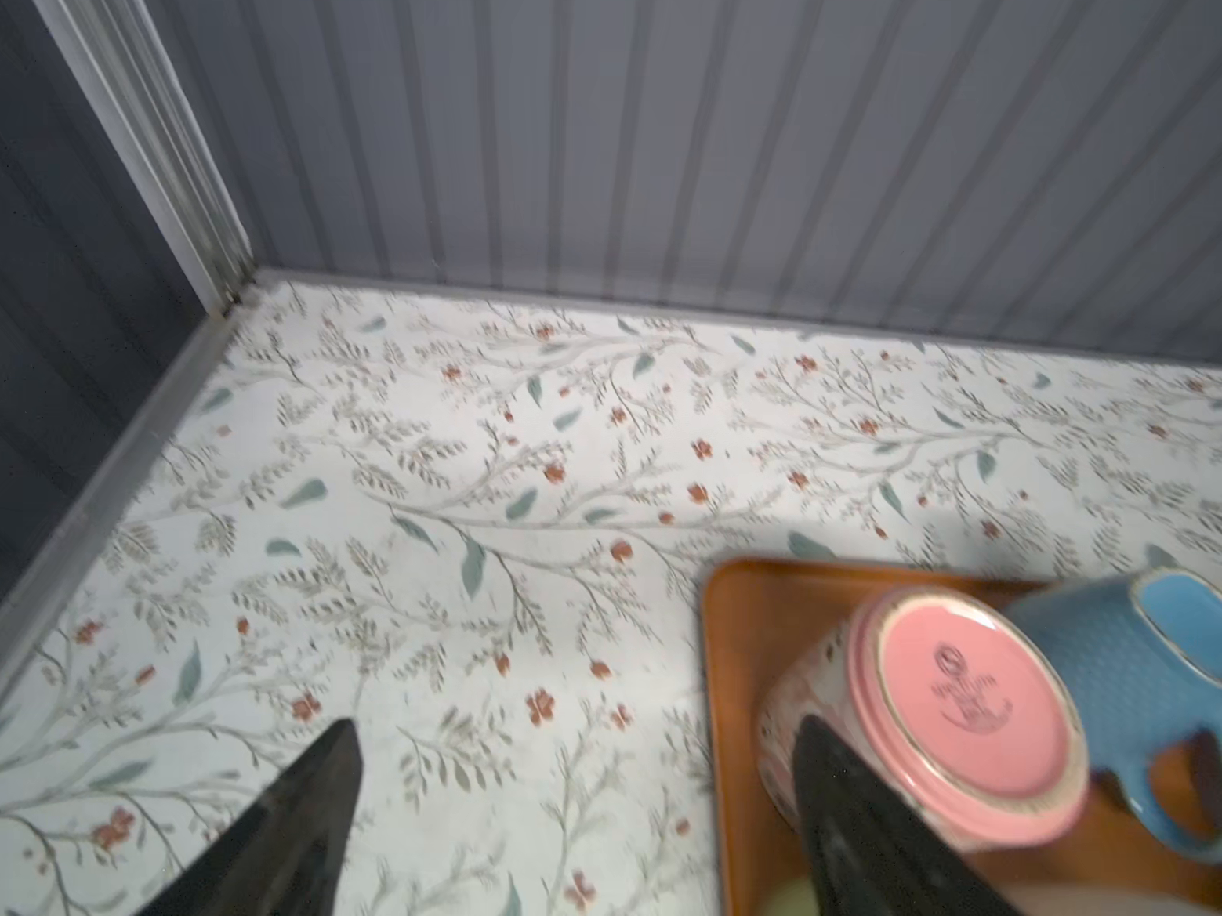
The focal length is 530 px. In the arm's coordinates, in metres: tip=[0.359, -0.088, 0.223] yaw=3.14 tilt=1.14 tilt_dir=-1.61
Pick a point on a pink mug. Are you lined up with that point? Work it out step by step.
Pink mug: at (963, 697)
Where the gripper would land if it went straight down: (543, 845)
Offset right in the picture ≈ 0.155 m
Offset up in the picture ≈ 0.034 m
Picture right, in the arm's axes = (cos(yaw), sin(yaw)) = (cos(3.14), sin(3.14)) = (-1.000, 0.002)
Picture up, in the arm's axes = (-sin(yaw), cos(yaw)) = (-0.002, -1.000)
Move = offset right × picture right + offset up × picture up = 0.155 × (-1.000, 0.002) + 0.034 × (-0.002, -1.000) = (-0.155, -0.034) m
Goal = tip + move = (0.359, -0.088) + (-0.155, -0.034) = (0.204, -0.122) m
Length of the move = √((-0.155)² + (-0.034)²) = 0.159 m
Lined up (within 0.02 m)? 0.159 ≥ 0.02, so no
